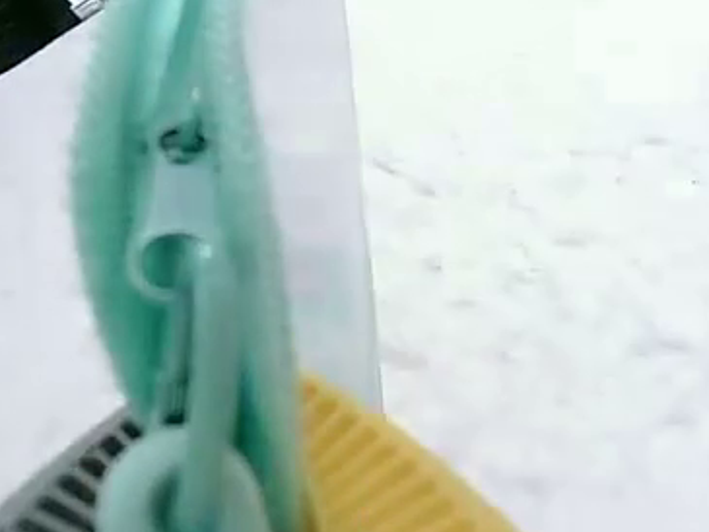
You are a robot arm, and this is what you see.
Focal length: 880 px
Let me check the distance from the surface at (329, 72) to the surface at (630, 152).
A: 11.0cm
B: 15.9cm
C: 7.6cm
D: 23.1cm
B
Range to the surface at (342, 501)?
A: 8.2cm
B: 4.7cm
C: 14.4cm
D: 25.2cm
C
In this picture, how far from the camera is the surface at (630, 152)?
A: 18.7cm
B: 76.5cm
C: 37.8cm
C
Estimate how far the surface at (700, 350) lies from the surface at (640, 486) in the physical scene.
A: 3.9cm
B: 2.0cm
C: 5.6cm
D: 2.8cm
C
